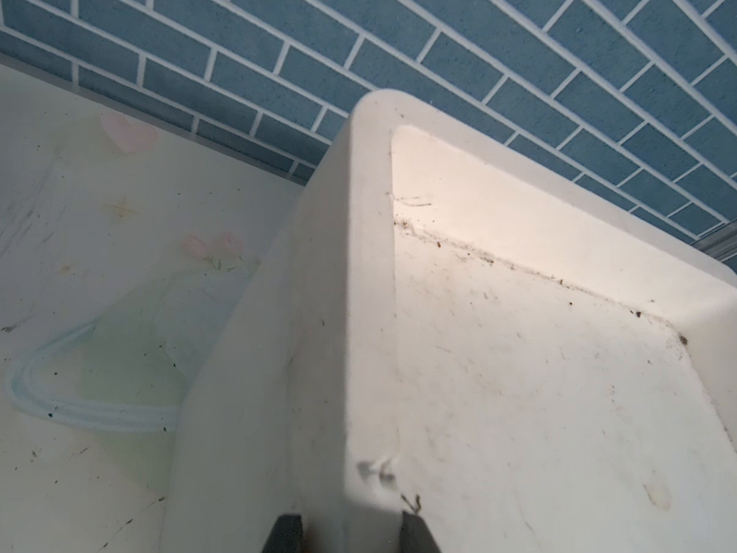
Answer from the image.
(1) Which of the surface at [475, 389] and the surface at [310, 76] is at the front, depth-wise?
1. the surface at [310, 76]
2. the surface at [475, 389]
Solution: 2
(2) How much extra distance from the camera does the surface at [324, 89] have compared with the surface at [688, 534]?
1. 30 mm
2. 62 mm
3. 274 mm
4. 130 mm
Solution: 3
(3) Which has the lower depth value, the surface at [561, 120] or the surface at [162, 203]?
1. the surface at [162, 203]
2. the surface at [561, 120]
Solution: 1
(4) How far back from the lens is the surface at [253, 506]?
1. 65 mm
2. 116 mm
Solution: 2
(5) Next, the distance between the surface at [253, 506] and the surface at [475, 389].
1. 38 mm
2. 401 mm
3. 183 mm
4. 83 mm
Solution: 4
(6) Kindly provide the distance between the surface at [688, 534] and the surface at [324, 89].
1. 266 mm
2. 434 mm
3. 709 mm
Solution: 2
